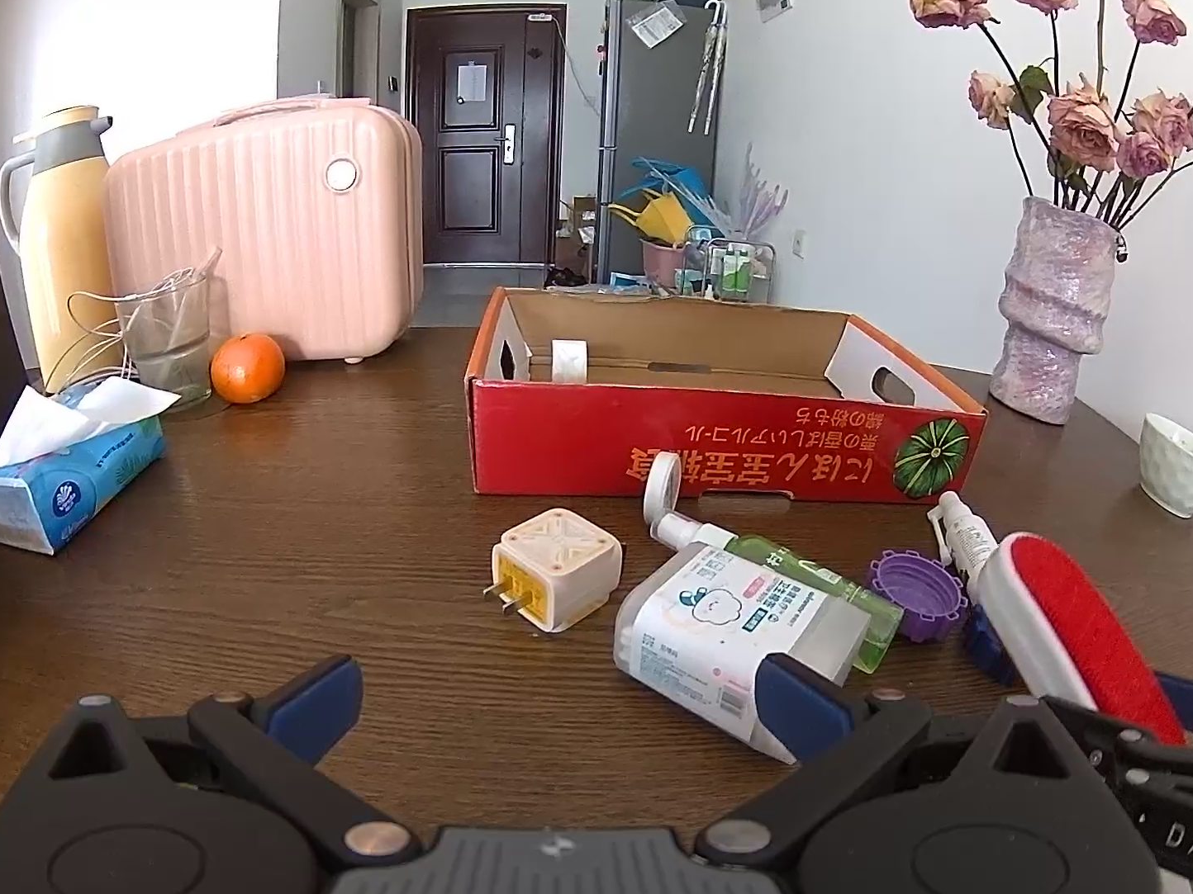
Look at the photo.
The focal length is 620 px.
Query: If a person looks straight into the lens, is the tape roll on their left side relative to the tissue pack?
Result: yes
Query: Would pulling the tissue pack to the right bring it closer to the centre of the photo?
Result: yes
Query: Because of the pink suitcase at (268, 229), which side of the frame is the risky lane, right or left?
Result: left
